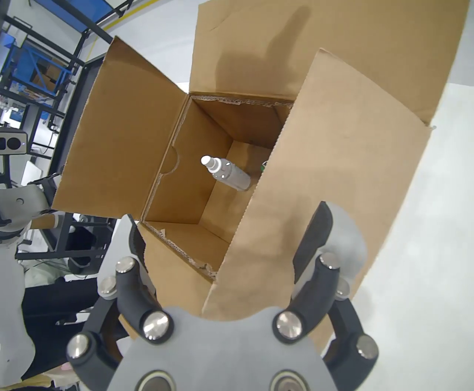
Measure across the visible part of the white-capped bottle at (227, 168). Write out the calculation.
Real size ≈ 3.7 cm
Edge pixels: (220, 181), (231, 162)
Size in the image = √((231 − 220)² + (181 − 162)²) = 22 px
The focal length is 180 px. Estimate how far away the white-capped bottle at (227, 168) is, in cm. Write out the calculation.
Distance from the camera = focal length × real size ÷ size in the image = 180 × 3.7 ÷ 22 = 30.3 cm
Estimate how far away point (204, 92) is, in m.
0.276
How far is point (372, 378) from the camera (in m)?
0.239
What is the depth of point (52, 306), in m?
0.649
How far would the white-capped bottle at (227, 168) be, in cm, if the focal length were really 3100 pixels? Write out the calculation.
Distance from the camera = focal length × real size ÷ size in the image = 3100 × 3.7 ÷ 22 = 521.4 cm
